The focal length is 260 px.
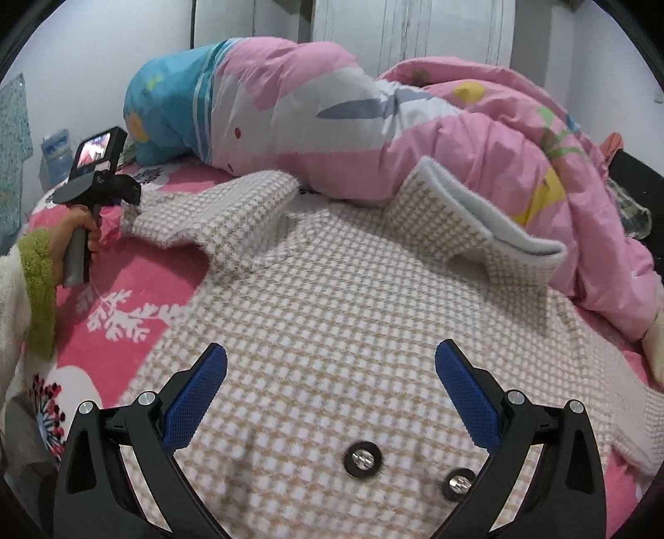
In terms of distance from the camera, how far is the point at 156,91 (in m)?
0.376

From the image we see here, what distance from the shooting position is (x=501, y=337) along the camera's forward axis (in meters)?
0.230

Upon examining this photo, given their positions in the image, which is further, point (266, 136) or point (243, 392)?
point (266, 136)

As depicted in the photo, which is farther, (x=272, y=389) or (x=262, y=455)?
(x=272, y=389)

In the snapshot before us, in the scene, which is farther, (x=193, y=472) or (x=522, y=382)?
(x=522, y=382)

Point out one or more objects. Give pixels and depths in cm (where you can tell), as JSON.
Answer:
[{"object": "bed", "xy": [137, 290], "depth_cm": 24.6}, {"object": "green cuff", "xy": [40, 290]}, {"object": "checked coat", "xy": [332, 324], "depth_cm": 22.6}]

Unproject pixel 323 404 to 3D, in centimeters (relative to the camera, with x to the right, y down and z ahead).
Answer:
(-0.5, 9.5, 17.1)

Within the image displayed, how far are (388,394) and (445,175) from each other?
0.233 meters

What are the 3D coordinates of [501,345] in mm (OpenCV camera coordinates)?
(183, 75, 221)

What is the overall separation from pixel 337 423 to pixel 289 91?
39.7 centimetres

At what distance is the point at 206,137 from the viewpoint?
1.453ft

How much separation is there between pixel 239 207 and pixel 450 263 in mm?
269

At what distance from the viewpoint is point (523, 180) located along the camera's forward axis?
24.5cm

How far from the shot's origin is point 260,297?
0.776ft

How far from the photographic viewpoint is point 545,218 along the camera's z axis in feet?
0.806

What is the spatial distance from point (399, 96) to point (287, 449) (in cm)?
41.9

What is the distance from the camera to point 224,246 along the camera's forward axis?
0.233 metres

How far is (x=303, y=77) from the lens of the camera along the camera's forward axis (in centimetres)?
28.0
